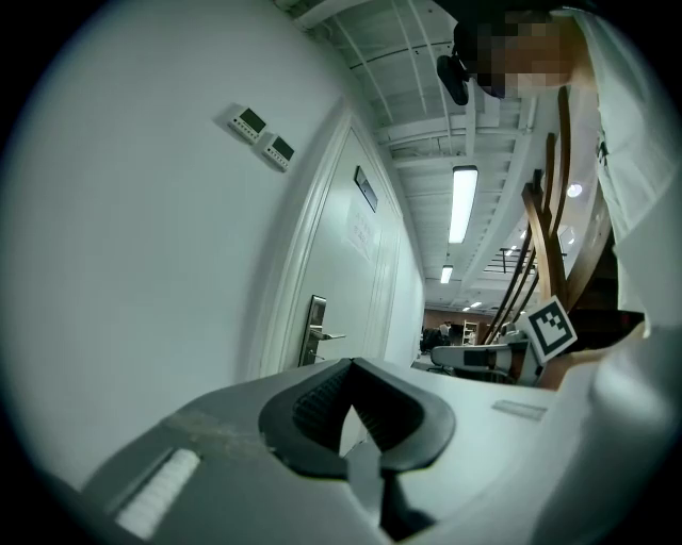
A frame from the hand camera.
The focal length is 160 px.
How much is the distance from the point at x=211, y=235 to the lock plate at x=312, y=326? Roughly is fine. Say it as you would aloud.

Forty-one centimetres

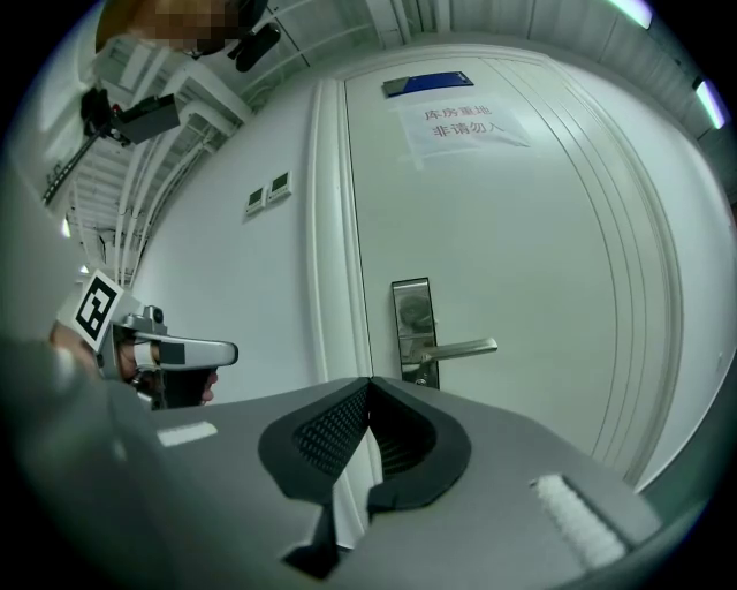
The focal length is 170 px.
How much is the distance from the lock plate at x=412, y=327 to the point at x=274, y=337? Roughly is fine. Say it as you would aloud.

Thirty-five centimetres

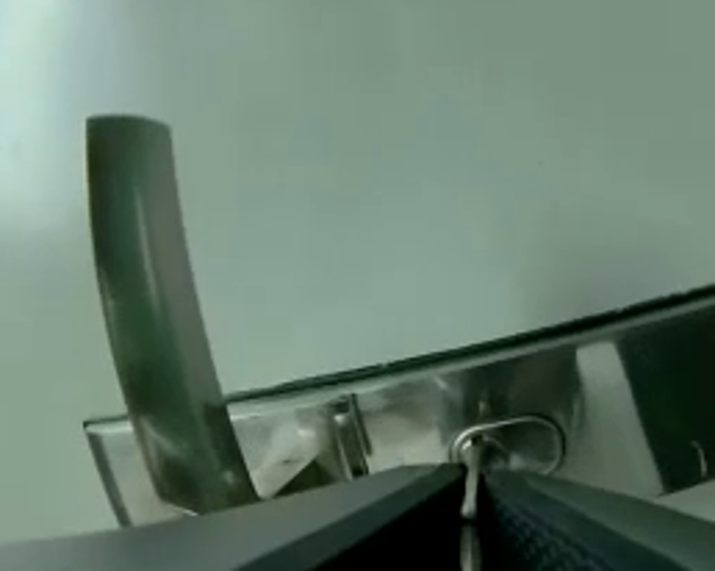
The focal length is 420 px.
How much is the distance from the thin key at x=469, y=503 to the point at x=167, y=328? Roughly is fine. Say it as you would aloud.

Nine centimetres

